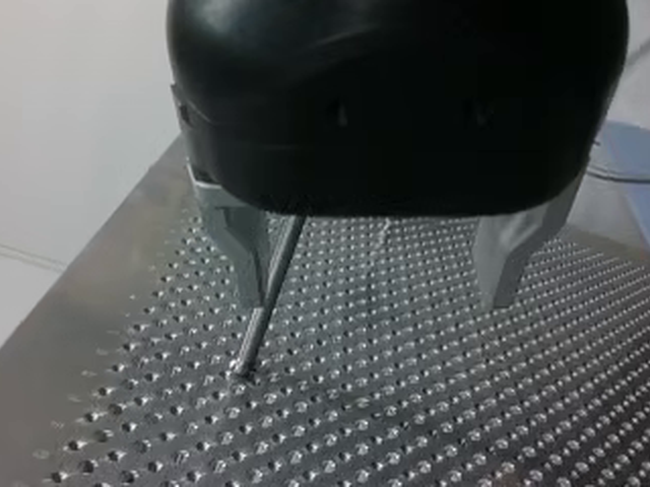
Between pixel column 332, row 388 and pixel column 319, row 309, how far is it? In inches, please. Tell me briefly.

About 3.5 in.

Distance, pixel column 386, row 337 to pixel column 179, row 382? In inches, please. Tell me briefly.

They're about 6.9 in apart.

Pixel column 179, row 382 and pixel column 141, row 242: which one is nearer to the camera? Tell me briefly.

Pixel column 179, row 382 is closer to the camera.

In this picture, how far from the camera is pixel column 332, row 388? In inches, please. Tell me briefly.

15.8 in or so.

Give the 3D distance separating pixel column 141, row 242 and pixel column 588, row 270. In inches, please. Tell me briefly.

Close to 20.5 in.

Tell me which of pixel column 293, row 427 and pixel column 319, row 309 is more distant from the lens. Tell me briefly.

Pixel column 319, row 309 is more distant.

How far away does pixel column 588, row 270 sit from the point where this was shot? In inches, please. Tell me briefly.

Estimated at 28.7 in.

